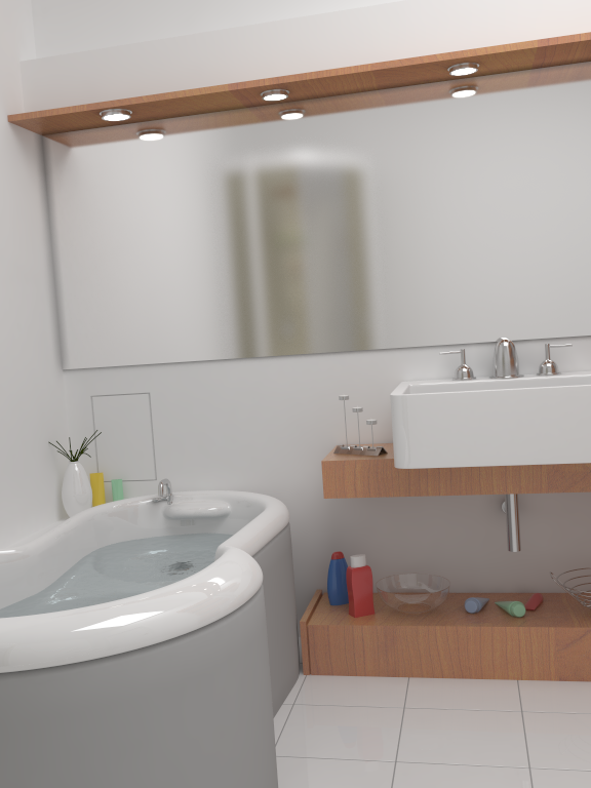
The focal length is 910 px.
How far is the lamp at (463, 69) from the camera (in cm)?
289.5
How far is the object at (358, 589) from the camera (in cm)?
303.9
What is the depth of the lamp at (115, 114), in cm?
315.5
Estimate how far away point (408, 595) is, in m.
3.004
